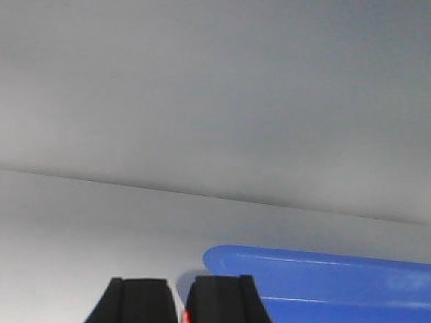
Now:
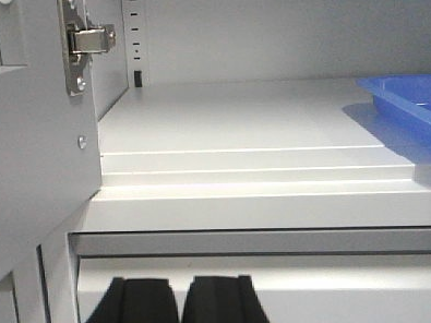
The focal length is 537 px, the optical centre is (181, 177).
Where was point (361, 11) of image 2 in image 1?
[203, 111]
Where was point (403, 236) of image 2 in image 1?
out of view
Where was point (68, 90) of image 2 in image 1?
out of view
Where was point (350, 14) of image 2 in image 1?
[190, 112]
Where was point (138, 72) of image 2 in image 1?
out of view
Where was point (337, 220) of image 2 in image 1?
out of view
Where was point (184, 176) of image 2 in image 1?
out of view
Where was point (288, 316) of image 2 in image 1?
out of view
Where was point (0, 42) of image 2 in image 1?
out of view
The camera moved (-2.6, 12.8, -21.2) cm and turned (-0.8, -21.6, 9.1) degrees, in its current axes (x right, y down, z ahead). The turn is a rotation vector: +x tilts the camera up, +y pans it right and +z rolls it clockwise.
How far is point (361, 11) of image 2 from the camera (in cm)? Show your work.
In image 1: (203, 111)
Lens distortion: small
Without the rotation = (203, 111) rotated by (0.8, 21.6, -9.1) degrees = (406, 77)
Disparity in y = 77 - 11 = 66 px
Pixels from centre = 77 - 177 = -100 px
Depth = (focal length * move down - pixels from centre * move ahead) / disparity = (537 * 12.8 - (-100) * (-21.2)) / 66 = (6873.6 - 2120) / 66 = 4753.6 / 66 = 72.0 cm
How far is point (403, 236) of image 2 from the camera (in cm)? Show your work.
In image 1: out of view, so can't triangulate
Depth ≈ 35.9 cm
